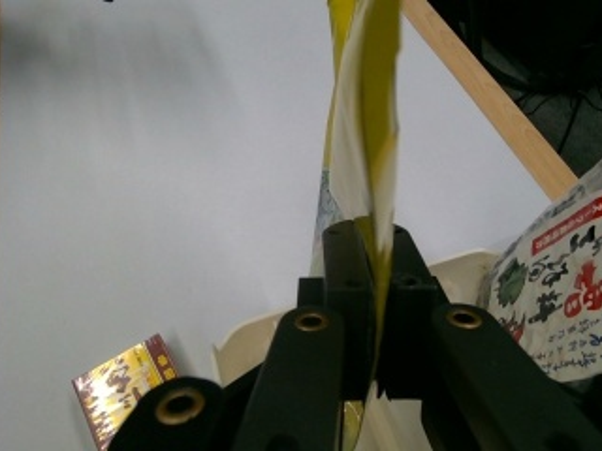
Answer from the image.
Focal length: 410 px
[request] depth of the spot at pixel (x=570, y=156)
[reply] Somewhere near 1403 mm.
[request] What is the direct line distance between the spot at pixel (x=469, y=55) and the spot at pixel (x=247, y=254)?
[reply] Roughly 430 mm.
[request] I'm trying to tell which is farther from the camera, the spot at pixel (x=531, y=314) or the spot at pixel (x=158, y=433).
[reply] Farther: the spot at pixel (x=531, y=314)
[request] What's the camera depth reading for the spot at pixel (x=542, y=198)?
[reply] Its depth is about 408 mm.
[request] Please compute the straight-line distance between the spot at pixel (x=570, y=156) and the spot at pixel (x=100, y=51).
[reply] The distance is about 1513 mm.
[request] The spot at pixel (x=247, y=254) is less than 100 mm from camera, true?
[reply] nope
[request] How far away does the spot at pixel (x=469, y=55) sit from the point where this was shot?
[reply] Approximately 551 mm.
[request] If you stretched a string from the spot at pixel (x=531, y=314) straight to the spot at pixel (x=158, y=433), how long would it be?
[reply] 195 mm or so.
